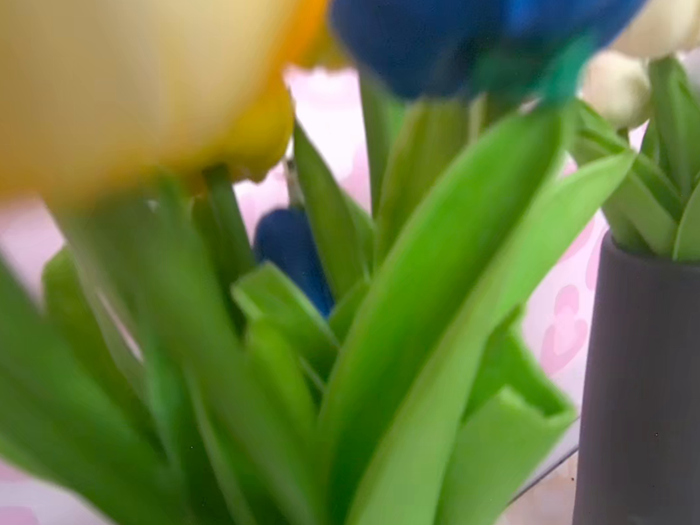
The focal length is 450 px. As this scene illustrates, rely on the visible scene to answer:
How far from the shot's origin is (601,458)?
0.203 meters

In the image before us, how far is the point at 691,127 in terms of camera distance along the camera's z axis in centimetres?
14.0

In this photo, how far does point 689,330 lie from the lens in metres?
0.161

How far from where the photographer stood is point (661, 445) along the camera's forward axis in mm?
178

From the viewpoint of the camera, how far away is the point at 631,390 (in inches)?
7.12

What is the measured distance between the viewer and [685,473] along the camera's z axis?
6.95 inches

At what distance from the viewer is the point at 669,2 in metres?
0.110
